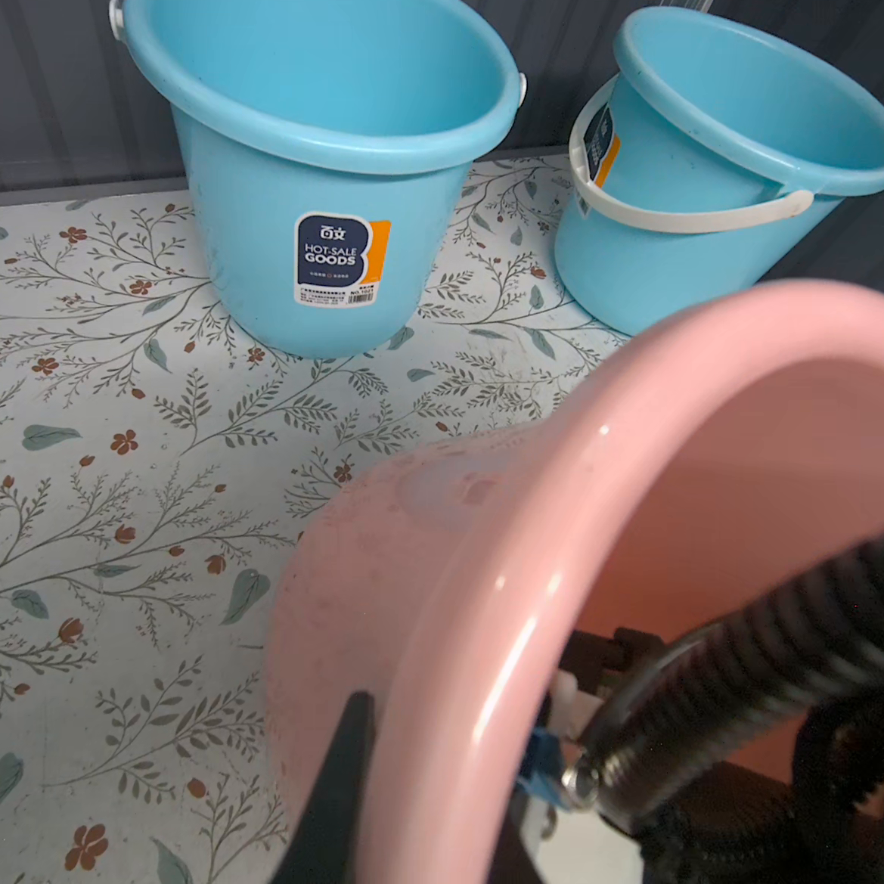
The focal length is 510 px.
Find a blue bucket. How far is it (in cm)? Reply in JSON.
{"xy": [726, 141], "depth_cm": 30.7}
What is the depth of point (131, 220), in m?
0.429
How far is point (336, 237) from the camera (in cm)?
28.1
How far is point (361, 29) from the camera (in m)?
0.344
